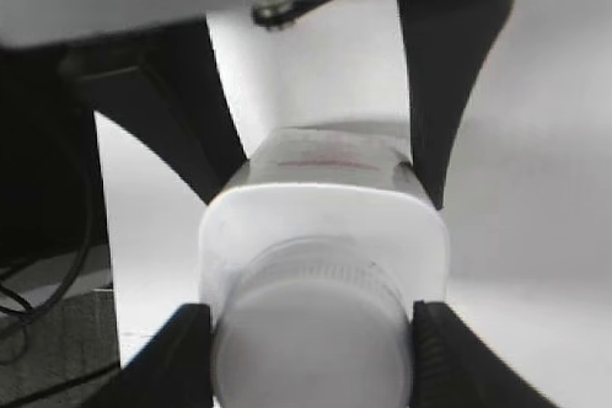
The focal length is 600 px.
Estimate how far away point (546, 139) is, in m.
0.210
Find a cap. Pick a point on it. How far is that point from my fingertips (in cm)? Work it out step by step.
Where the fingertips would meet: pixel (314, 349), depth ≈ 12.1 cm
Cap: pixel (311, 370), depth ≈ 11.0 cm
Forward = object depth - fingertip depth = 11.0 - 12.1 = -1.1 cm
Right of the fingertips ≈ 0.0 cm
Down from the fingertips ≈ 0.1 cm
Distance = √(forward² + right² + down²) = √((-1.1)² + 0.0² + 0.1²) = 1.1 cm
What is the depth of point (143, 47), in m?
0.130
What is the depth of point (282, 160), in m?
0.150
